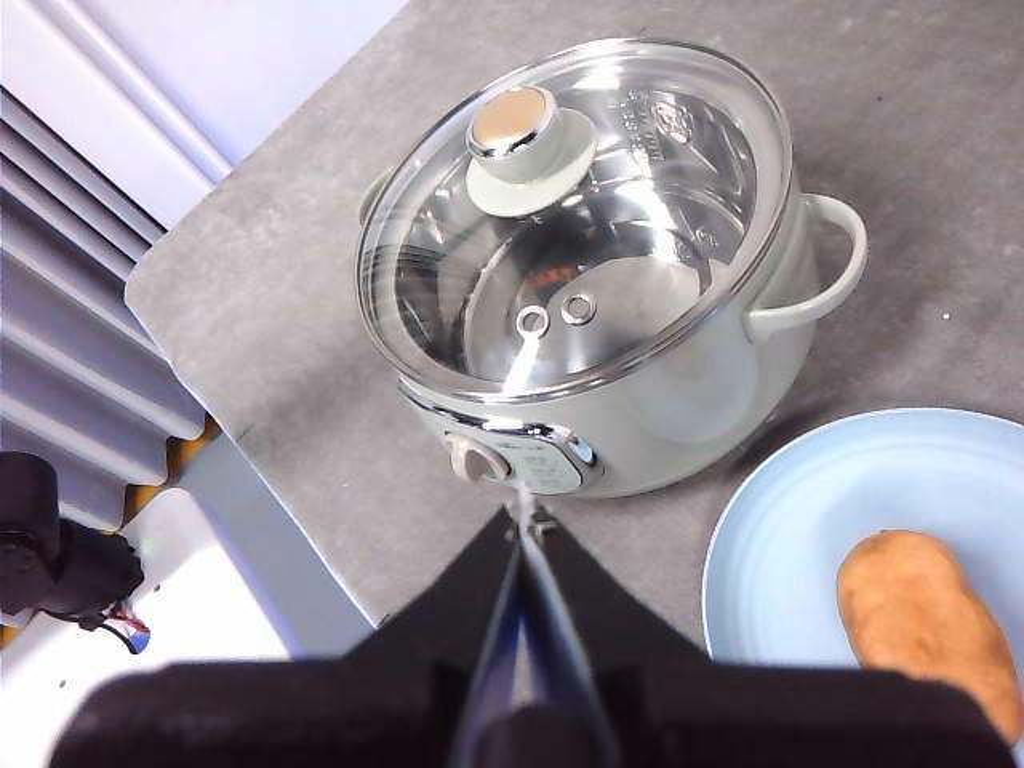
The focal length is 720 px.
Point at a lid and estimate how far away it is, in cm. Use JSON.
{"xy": [576, 224], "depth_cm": 48.7}
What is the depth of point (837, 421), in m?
0.374
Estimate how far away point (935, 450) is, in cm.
35.8
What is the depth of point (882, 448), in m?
0.367
